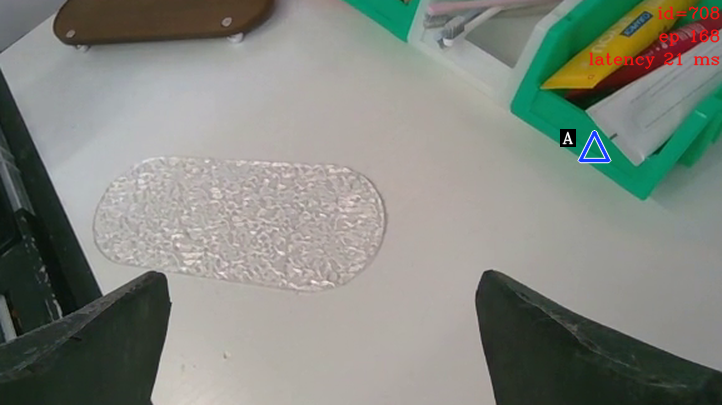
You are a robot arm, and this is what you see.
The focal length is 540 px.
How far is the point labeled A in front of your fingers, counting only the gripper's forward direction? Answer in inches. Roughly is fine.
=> 8 inches
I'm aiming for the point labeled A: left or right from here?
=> right
